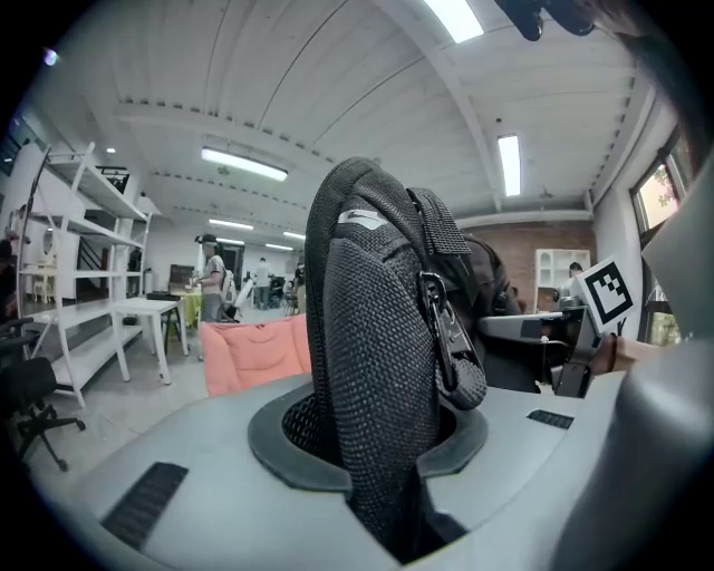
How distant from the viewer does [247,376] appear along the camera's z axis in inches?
25.67

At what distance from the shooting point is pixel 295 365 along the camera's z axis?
0.852m

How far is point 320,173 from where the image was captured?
7.381 ft

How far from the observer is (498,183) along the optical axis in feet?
6.266

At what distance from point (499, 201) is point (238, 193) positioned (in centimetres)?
533.1

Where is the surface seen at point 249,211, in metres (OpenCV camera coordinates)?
(-3.146, -2.083, 4.049)

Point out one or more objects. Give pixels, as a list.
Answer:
- mesh strap (379, 336)

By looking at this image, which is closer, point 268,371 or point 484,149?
point 268,371

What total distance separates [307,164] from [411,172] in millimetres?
1600

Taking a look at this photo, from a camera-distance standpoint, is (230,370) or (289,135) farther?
(289,135)

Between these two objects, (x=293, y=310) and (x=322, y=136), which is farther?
(x=293, y=310)

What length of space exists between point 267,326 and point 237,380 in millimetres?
327

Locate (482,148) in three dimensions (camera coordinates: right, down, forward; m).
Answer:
(1.401, -1.571, 1.373)

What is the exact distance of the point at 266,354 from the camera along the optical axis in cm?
76.9

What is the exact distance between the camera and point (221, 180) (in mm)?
2460

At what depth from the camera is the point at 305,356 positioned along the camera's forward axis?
0.890m

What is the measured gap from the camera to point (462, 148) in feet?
5.333

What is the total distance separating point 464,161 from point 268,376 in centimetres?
313.5
